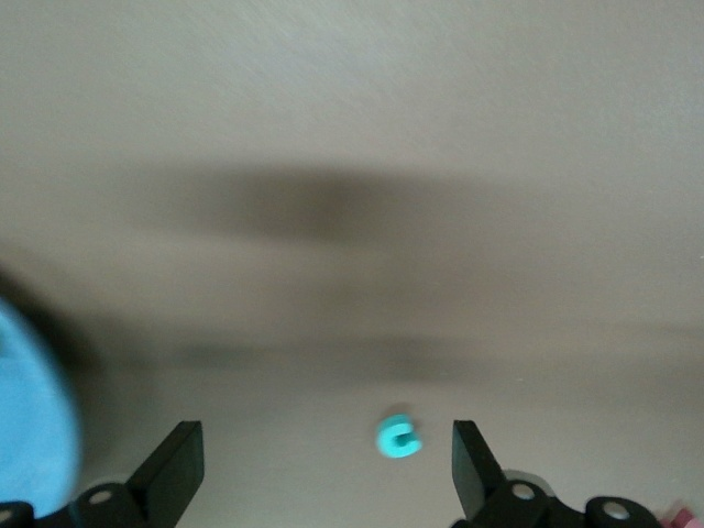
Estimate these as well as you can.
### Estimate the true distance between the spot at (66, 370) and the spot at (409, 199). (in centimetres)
I get 19.6 centimetres.

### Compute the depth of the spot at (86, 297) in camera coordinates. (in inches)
Roughly 8.1 inches.

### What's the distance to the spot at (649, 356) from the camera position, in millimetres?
Roughly 244 millimetres from the viewpoint.

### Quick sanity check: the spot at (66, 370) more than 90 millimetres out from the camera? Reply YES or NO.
YES.

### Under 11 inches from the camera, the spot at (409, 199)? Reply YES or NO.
YES.

